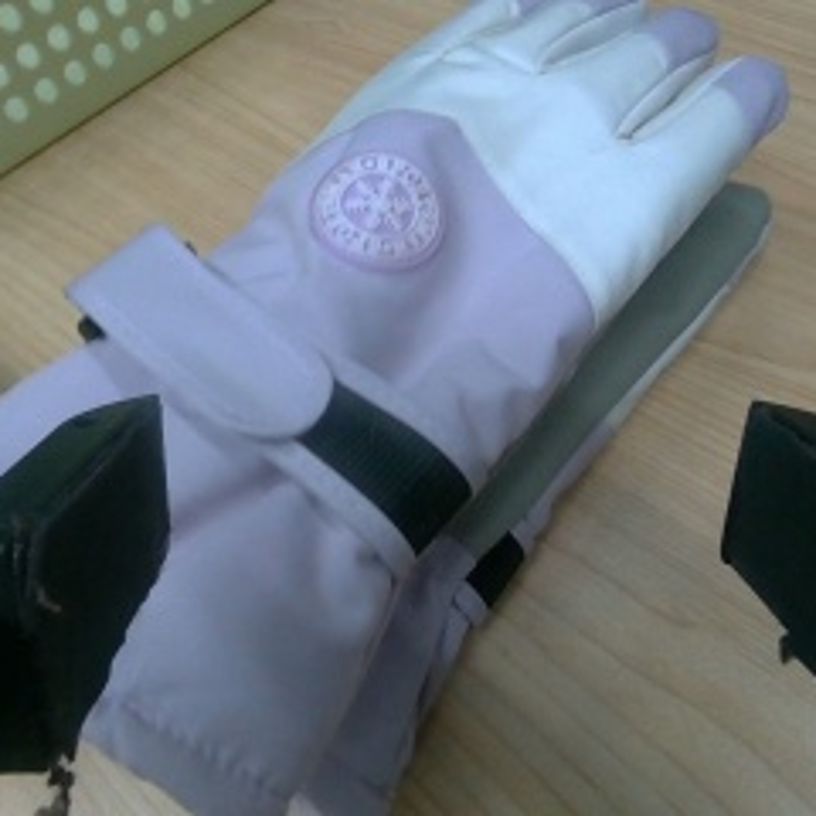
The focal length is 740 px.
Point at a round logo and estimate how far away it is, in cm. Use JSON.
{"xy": [375, 198], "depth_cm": 16.0}
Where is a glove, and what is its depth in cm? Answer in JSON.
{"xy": [355, 348], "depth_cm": 14.8}
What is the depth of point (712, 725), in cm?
16.2
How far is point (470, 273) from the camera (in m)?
0.162
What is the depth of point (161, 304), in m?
0.154
